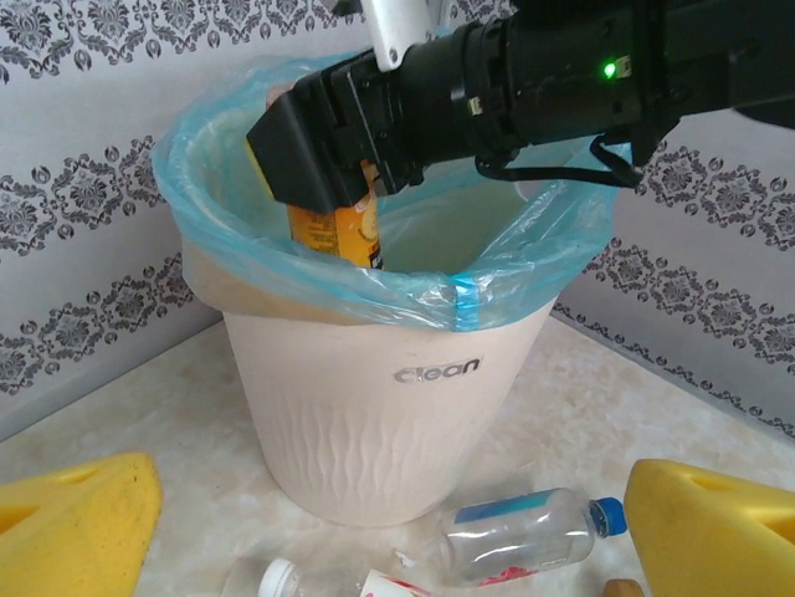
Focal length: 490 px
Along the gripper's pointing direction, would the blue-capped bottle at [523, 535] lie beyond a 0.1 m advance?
Yes.
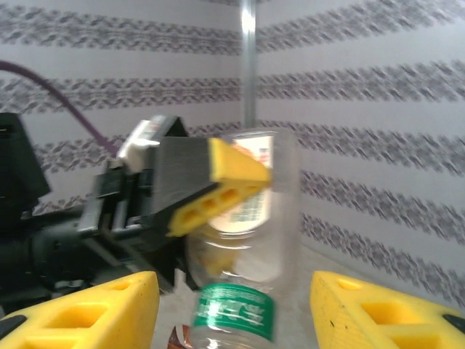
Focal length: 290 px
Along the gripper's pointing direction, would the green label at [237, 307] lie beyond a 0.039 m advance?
No.
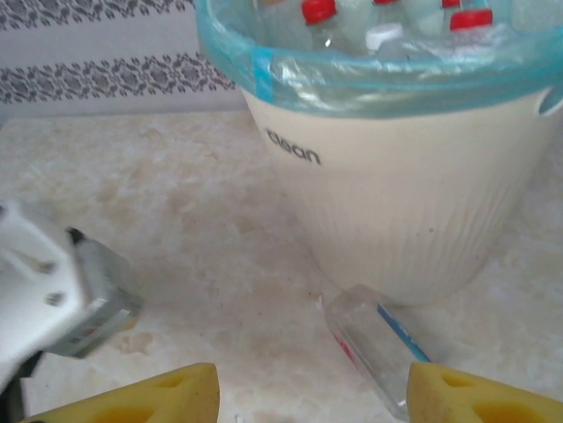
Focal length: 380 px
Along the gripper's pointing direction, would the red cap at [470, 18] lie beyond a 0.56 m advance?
No.
